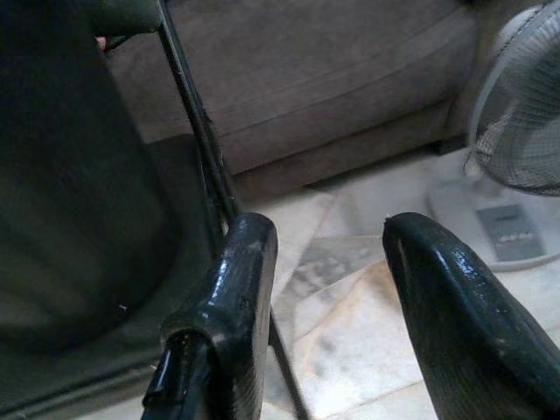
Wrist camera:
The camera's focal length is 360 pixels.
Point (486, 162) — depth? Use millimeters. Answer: Looks like 591 millimetres.
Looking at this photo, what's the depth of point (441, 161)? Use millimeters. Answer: Its depth is about 958 millimetres.
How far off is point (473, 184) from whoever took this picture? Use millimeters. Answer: Its depth is about 854 millimetres.
